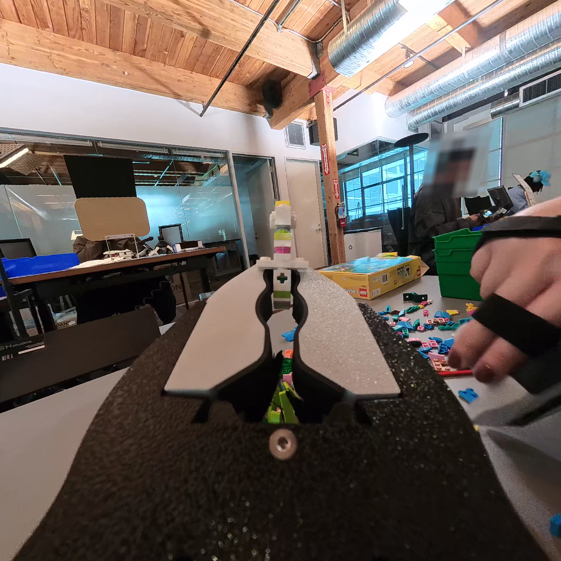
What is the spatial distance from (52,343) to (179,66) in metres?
4.479

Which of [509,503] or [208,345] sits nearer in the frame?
[509,503]

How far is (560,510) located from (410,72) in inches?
240.57

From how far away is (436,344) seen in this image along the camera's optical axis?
1.037 feet

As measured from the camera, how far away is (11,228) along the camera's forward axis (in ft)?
8.704

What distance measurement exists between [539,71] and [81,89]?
636.5 cm

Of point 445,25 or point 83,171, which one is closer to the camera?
point 83,171

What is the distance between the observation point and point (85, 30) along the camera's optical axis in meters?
2.664

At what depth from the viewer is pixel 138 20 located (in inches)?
103.16

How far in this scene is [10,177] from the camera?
8.284ft

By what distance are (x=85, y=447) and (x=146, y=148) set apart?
14.185 ft

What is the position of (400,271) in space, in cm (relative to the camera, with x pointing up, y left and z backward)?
(2.3, -31.8, -62.3)

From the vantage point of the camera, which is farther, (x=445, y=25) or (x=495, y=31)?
(x=495, y=31)

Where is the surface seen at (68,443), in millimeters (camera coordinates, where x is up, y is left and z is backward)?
(-163, 211, -235)

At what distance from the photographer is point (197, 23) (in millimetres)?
2402

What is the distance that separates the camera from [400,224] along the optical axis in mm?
2012

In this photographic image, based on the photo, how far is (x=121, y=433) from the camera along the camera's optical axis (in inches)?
2.14

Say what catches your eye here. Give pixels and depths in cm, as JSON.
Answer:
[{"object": "small lego column", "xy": [282, 243], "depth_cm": 11.4}, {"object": "tabletop", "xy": [75, 425], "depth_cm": 26.1}, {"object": "yellow lego box", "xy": [372, 278], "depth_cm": 54.8}]
